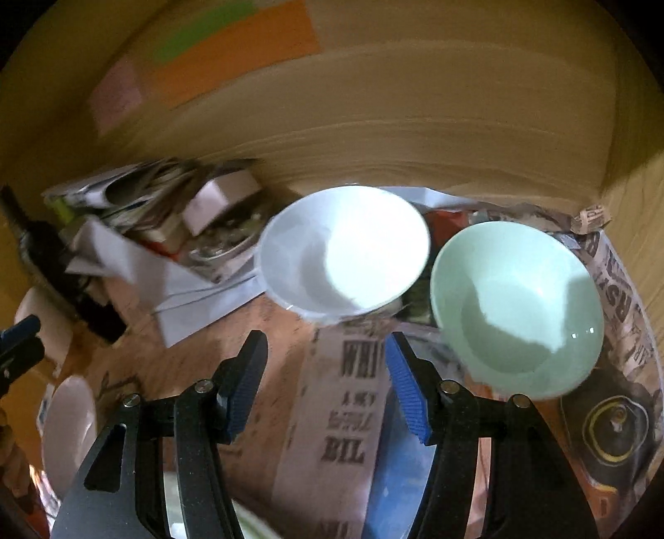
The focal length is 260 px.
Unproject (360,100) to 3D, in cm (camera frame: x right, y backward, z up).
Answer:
(3.2, -19.6, 16.1)

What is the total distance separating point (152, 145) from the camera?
273mm

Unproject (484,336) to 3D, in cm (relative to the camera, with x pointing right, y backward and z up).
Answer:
(12.3, -16.6, -4.8)

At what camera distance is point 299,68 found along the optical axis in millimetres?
180

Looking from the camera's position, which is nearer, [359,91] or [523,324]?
[523,324]

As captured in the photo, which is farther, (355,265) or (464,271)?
(355,265)

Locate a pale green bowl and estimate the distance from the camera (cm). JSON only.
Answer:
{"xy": [515, 307], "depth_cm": 17.1}

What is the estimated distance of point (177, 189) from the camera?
0.256 meters

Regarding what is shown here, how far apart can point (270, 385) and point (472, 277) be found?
0.601 feet

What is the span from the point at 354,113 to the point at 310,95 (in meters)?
0.046

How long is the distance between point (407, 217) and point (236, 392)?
190mm

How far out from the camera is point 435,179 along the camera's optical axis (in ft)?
0.781

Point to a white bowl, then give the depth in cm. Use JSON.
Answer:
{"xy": [344, 249], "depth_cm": 25.7}

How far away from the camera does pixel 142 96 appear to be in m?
0.209

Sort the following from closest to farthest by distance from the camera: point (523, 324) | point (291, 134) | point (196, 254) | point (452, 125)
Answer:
point (523, 324), point (452, 125), point (291, 134), point (196, 254)

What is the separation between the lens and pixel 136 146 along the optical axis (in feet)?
0.900

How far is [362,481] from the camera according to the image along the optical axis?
12.3 cm

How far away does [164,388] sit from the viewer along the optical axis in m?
0.200

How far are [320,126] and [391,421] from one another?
265 mm
